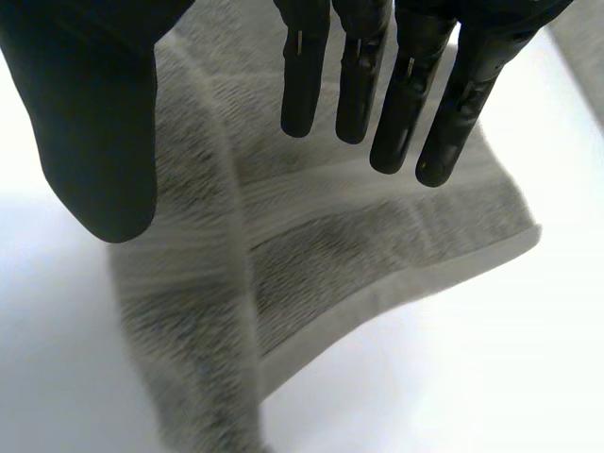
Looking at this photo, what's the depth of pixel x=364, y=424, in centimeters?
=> 20 centimeters
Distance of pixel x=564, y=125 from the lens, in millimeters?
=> 480 millimeters
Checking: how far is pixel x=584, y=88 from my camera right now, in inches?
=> 22 inches
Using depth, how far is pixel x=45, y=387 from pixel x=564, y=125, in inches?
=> 23 inches
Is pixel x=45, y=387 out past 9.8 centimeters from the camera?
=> yep
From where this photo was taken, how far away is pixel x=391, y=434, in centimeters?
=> 20 centimeters
